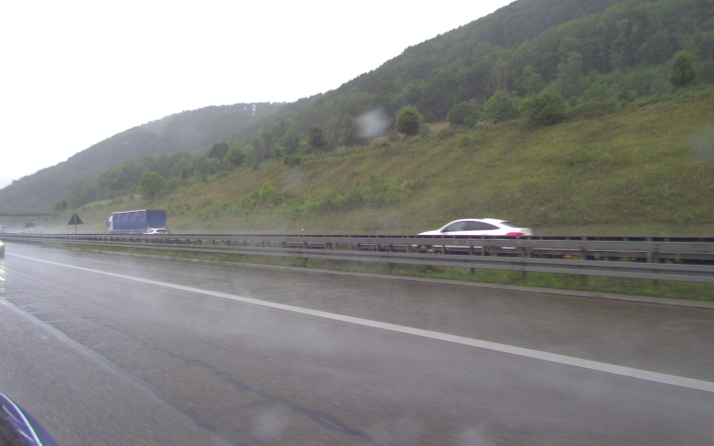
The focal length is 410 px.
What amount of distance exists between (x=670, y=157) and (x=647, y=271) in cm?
3367

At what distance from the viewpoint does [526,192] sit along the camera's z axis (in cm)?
3662

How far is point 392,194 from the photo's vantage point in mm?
46620

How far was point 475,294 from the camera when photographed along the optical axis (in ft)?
34.4

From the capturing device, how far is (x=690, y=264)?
8.96 m

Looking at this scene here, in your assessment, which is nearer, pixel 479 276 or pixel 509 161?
pixel 479 276

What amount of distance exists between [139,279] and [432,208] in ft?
105

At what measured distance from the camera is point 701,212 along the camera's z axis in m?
25.4

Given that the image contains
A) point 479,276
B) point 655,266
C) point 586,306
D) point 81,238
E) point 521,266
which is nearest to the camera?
point 655,266

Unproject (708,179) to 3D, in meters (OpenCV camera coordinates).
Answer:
(24.41, -2.96, 28.66)

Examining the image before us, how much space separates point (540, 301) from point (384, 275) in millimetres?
4479

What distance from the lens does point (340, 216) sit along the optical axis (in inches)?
1910

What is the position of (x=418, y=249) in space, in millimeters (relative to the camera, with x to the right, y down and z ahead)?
(2090, 881, 13970)

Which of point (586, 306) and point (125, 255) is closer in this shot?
point (586, 306)

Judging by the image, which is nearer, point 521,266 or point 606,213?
point 521,266

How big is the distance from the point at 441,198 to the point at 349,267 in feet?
102

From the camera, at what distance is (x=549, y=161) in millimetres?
41872

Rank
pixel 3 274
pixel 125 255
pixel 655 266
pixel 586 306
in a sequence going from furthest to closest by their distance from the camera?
pixel 125 255
pixel 3 274
pixel 586 306
pixel 655 266

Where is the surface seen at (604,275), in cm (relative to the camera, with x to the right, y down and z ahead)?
(515, 107, 854)

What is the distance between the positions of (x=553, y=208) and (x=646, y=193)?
6.02 meters

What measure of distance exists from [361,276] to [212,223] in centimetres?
6095

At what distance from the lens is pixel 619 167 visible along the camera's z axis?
35204 mm

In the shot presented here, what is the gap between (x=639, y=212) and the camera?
27.6 meters
